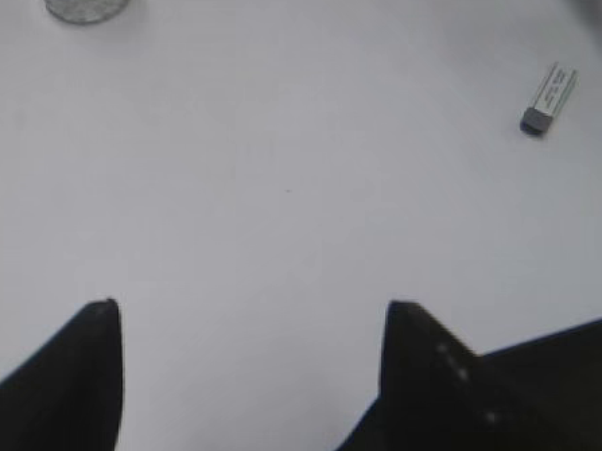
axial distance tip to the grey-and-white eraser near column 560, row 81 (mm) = 307
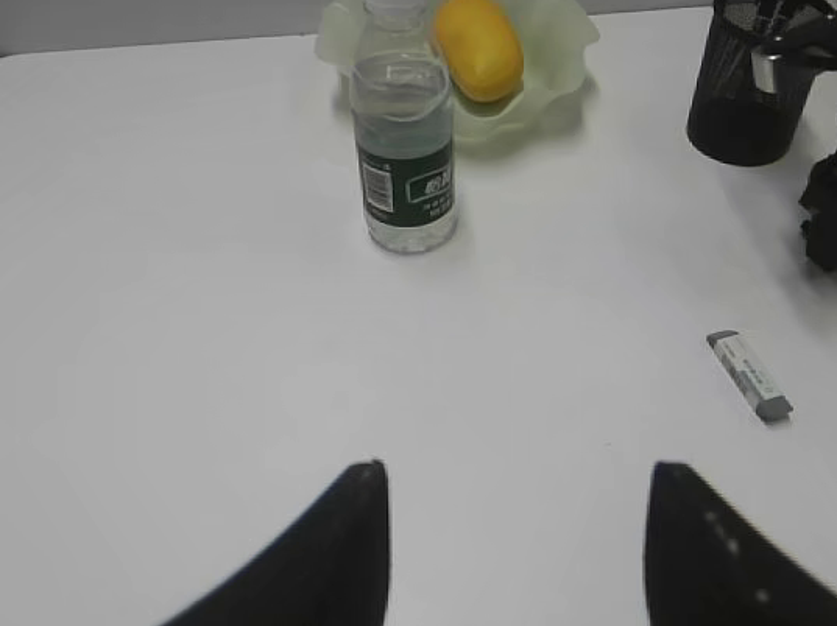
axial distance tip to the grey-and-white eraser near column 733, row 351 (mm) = 297
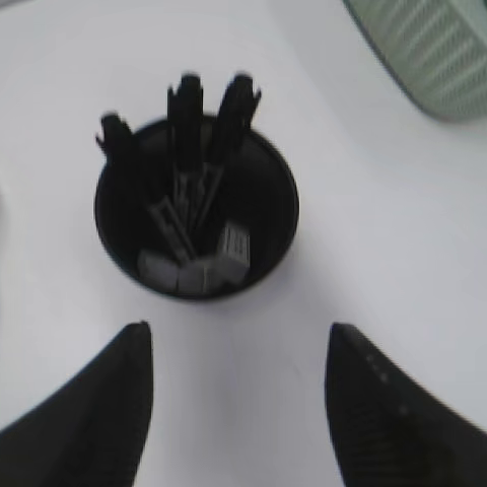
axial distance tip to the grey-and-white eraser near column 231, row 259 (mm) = 88
